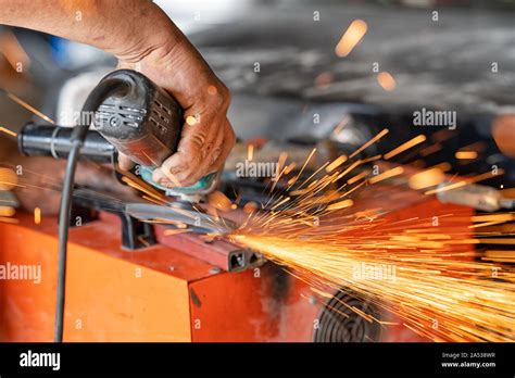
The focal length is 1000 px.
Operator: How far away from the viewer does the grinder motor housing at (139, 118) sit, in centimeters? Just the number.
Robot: 93.8
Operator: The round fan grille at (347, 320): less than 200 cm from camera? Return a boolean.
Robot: true
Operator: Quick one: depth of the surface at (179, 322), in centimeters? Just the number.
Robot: 104.6
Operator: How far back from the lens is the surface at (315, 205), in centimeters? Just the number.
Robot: 117.2
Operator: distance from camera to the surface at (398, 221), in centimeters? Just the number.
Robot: 119.7
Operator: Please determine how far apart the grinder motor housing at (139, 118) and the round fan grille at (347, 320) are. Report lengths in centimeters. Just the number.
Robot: 39.0
